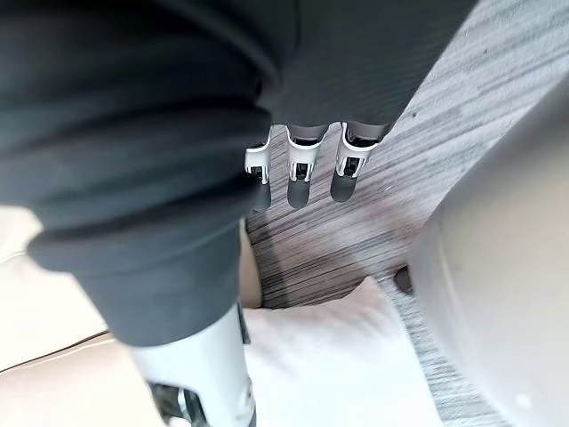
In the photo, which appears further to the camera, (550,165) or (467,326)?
(467,326)

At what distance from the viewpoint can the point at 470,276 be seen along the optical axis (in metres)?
0.11

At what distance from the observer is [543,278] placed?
8.5cm

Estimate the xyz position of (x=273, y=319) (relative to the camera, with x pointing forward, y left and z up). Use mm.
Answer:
(406, 7, -142)

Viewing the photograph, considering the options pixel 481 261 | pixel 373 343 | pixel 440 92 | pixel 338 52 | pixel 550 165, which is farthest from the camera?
pixel 440 92

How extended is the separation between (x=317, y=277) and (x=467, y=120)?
462mm

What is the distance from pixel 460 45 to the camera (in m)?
0.56

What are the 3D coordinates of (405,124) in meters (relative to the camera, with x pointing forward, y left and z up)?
(0.616, -0.293, 0.233)

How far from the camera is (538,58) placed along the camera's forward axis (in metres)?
0.47

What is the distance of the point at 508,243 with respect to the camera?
0.310 feet

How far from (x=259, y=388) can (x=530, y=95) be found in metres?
0.69

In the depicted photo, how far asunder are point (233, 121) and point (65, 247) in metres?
0.04

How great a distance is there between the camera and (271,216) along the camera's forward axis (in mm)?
738

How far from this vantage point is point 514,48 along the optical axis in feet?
1.61

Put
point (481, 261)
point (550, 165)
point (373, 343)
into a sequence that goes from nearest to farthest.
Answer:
point (550, 165) → point (481, 261) → point (373, 343)

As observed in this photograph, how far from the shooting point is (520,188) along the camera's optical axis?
0.09 metres

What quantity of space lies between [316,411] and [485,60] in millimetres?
691

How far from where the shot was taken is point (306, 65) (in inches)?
2.53

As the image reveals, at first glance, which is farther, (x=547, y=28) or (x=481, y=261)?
(x=547, y=28)

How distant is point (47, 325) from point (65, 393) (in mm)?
124

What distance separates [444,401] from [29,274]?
2.608 feet

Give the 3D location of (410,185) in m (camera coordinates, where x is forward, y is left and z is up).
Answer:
(0.591, -0.291, 0.088)

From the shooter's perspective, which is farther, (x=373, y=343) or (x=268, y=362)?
(x=373, y=343)
